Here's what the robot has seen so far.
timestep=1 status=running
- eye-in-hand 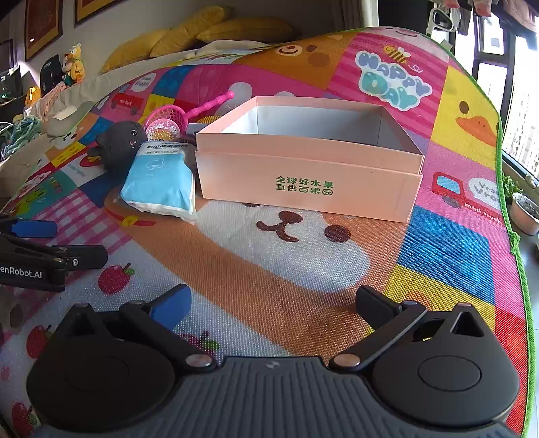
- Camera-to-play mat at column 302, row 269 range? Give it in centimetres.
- 17.2 cm
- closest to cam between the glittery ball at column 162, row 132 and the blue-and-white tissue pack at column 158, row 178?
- The blue-and-white tissue pack
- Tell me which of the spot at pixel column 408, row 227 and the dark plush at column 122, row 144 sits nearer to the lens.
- The spot at pixel column 408, row 227
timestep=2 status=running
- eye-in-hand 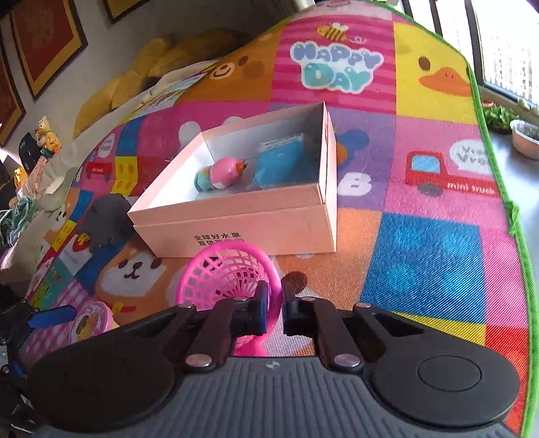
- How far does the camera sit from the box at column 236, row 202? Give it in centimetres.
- 18.8 cm
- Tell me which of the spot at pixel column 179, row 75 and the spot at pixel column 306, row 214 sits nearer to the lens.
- The spot at pixel column 306, row 214
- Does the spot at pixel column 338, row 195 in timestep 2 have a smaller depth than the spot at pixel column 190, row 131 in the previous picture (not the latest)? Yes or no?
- Yes
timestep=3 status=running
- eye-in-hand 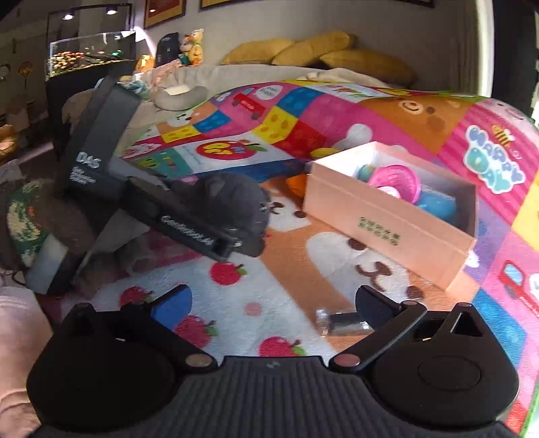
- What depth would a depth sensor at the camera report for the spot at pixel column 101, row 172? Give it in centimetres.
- 12.7 cm
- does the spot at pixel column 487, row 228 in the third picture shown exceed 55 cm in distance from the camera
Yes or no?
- No
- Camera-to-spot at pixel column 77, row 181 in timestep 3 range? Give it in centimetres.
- 12.0 cm
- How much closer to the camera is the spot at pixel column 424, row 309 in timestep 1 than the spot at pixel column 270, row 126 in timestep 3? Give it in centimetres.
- 50.6 cm
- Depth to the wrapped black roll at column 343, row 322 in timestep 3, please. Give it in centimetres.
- 16.8 cm
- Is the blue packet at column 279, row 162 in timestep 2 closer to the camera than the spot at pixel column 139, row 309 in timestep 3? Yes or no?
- No
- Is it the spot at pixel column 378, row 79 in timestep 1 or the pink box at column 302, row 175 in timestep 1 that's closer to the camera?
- The pink box at column 302, row 175 in timestep 1
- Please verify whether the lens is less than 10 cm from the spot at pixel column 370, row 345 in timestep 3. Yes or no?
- Yes
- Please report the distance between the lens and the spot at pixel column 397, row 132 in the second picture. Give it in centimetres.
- 30.1 cm
